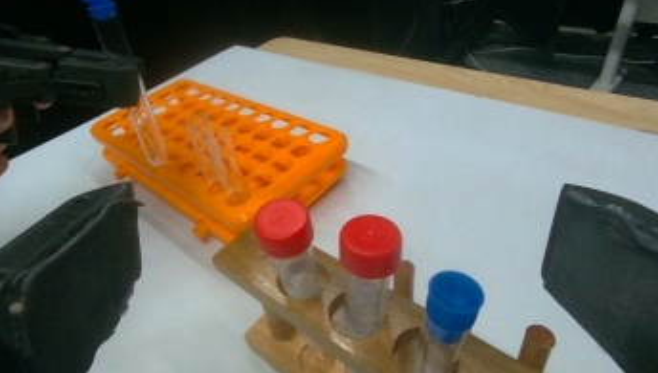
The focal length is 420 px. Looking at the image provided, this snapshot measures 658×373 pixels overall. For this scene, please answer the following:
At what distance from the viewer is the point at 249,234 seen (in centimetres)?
21.0

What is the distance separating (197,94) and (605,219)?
0.417 metres

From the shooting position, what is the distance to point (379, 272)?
0.136 m

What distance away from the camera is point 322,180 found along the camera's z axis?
0.338 m

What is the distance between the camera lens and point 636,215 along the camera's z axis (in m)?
0.072

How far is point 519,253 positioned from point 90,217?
0.282 m

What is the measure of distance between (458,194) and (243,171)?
0.564 feet

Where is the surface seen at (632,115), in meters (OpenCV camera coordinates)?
(0.298, -0.070, 0.430)

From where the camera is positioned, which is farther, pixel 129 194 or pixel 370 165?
pixel 370 165

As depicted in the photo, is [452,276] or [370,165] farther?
[370,165]

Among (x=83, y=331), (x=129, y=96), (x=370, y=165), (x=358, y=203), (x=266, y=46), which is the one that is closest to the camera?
(x=83, y=331)

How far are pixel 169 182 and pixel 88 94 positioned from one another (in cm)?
11.2

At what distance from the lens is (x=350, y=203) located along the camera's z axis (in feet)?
1.135

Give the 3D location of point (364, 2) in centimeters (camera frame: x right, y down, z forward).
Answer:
(13.2, -70.0, 157.5)

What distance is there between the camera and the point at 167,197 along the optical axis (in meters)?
0.350

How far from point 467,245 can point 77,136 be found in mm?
462

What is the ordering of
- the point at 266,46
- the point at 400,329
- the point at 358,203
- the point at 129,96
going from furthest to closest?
the point at 266,46 → the point at 358,203 → the point at 129,96 → the point at 400,329

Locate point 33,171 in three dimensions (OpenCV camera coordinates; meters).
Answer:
(-0.331, -0.017, 0.439)

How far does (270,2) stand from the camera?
63.67 inches

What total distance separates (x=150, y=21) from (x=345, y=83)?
35.78 inches

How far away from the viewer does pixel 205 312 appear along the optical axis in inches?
10.93

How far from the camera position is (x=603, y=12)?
73.87 inches

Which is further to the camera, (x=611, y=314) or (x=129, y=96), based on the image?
(x=129, y=96)
